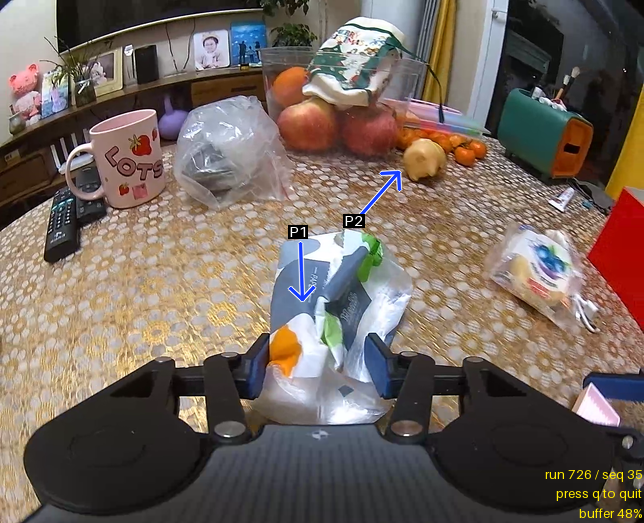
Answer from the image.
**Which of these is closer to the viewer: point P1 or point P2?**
point P1

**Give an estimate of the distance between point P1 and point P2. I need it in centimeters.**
29.4

